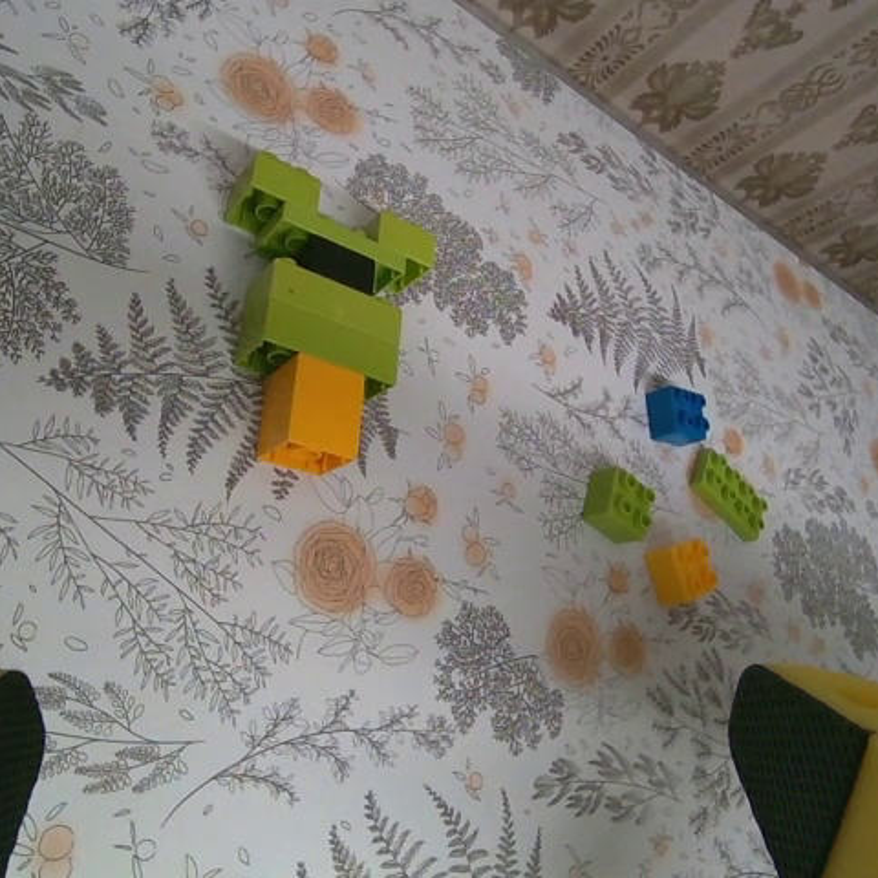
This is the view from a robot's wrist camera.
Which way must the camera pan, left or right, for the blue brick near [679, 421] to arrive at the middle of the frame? right
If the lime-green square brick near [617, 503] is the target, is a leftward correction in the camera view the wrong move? yes
